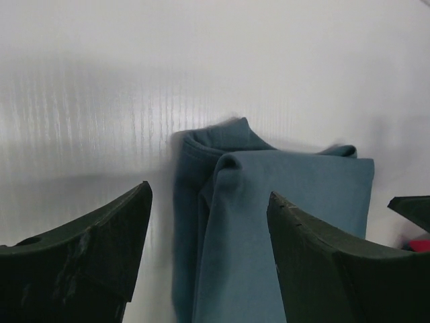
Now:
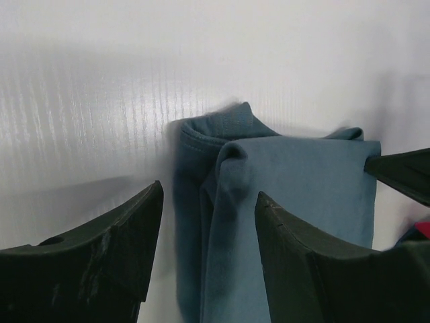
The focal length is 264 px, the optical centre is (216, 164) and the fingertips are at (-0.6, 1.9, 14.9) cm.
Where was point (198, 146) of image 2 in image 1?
[198, 155]
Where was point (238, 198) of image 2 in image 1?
[232, 204]
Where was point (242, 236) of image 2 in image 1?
[235, 240]
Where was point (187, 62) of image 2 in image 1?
[191, 79]
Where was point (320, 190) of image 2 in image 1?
[311, 202]
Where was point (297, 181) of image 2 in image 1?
[289, 192]
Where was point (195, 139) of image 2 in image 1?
[196, 149]
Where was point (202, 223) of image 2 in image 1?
[198, 225]
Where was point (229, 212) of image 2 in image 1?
[224, 217]
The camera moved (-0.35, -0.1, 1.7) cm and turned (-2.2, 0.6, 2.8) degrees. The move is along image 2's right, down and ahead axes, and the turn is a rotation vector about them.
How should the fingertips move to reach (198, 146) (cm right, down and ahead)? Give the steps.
Same point in image 1: (198, 155)
Lens distortion: small
Without the rotation = (198, 155) rotated by (2.2, -0.6, -2.8) degrees = (195, 146)
Disparity in x = 195 - 198 = -3 px, too small to triangulate
Depth ≈ 17.0 cm
Right of the camera = (x - centre x) × depth / focal length = (198 - 216) × 17.0 / 264 = -1.2 cm
Down from the camera = (y - centre y) × depth / focal length = (146 - 164) × 17.0 / 264 = -1.2 cm
From the fingertips = (right, down, depth) - fingertips = (-1.2, -1.2, 17.0) - (-0.6, 1.9, 14.9) = (-0.6, -3.1, 2.1) cm
If I closed now, would that point be between the fingertips? no
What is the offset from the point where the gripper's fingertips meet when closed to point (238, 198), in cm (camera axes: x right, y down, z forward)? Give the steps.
Same point in image 1: (232, 204)
Lens distortion: small
Without the rotation = (232, 204) rotated by (2.2, -0.6, -2.8) degrees = (231, 193)
Disparity in x = 231 - 238 = -7 px, too small to triangulate
Depth ≈ 16.2 cm
Right of the camera = (x - centre x) × depth / focal length = (238 - 216) × 16.2 / 264 = 1.3 cm
Down from the camera = (y - centre y) × depth / focal length = (198 - 164) × 16.2 / 264 = 2.1 cm
From the fingertips = (right, down, depth) - fingertips = (1.3, 2.1, 16.2) - (-0.6, 1.9, 14.9) = (1.9, 0.2, 1.3) cm
If I closed now, would that point be between the fingertips? maybe
